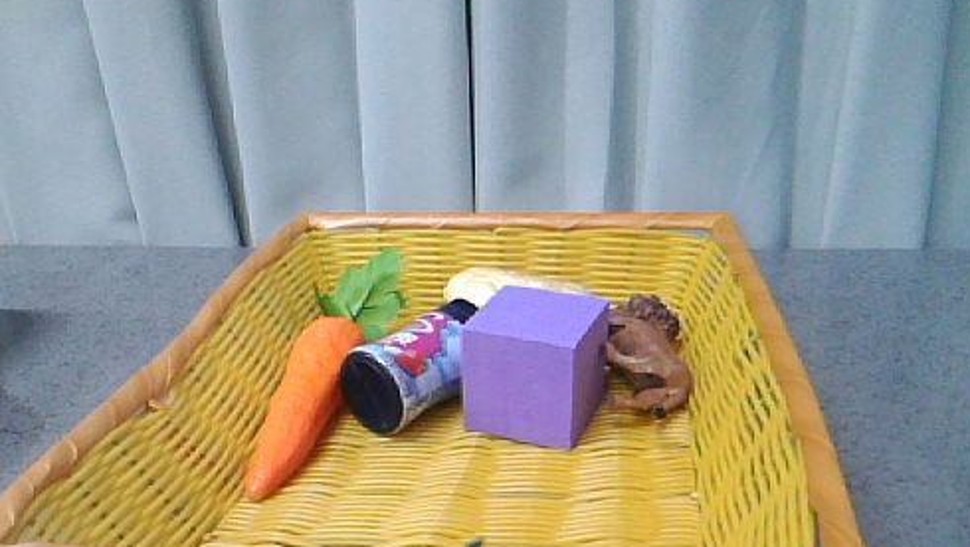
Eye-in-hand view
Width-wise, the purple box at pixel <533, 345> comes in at 7.5 cm.
